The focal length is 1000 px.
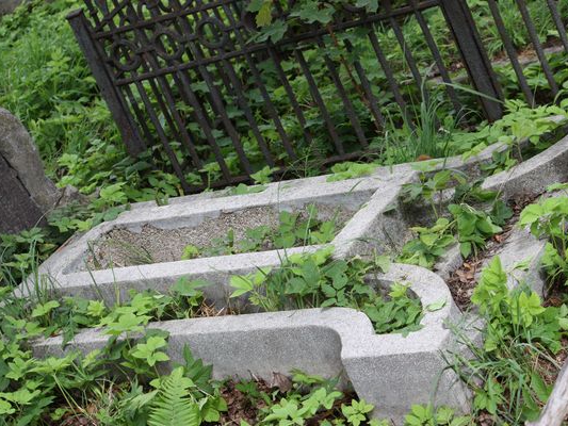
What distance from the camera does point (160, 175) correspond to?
245 inches

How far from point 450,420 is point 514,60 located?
2.55m

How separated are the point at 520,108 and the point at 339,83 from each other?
3.32 feet

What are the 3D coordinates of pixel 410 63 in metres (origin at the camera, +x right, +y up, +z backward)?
(0.68, 0.80, -5.34)

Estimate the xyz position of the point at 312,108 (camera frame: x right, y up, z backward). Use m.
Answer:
(0.19, 0.68, -6.53)

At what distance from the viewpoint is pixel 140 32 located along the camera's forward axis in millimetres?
5866

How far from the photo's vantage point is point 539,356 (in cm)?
350

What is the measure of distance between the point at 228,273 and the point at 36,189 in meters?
1.82

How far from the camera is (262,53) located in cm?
655

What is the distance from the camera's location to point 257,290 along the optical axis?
13.6 feet

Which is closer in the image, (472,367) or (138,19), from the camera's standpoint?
(472,367)

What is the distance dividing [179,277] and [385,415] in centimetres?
122

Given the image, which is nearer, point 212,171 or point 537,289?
point 537,289

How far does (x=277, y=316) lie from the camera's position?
3926mm

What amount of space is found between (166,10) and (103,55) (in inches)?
21.0

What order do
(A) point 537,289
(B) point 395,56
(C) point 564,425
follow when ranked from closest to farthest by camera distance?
(C) point 564,425 → (A) point 537,289 → (B) point 395,56

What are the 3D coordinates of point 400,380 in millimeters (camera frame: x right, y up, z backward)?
(397, -573, -3425)

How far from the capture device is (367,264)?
13.2 feet

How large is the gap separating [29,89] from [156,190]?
2511mm

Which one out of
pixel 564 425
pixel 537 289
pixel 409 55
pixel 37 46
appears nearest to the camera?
pixel 564 425

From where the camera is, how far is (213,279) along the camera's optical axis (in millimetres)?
4277

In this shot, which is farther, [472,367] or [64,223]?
[64,223]

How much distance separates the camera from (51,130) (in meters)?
7.41
